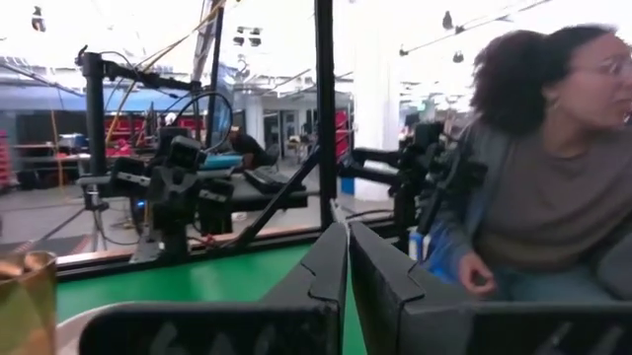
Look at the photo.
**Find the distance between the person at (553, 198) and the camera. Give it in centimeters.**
About 61.7 cm

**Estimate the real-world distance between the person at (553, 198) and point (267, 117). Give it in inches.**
About 161.9 in

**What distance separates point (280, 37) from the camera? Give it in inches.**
About 172.3 in

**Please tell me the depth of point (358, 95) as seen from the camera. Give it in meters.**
About 3.792 m

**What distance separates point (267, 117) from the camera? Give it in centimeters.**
About 445.2 cm

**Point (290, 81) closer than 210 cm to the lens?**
No

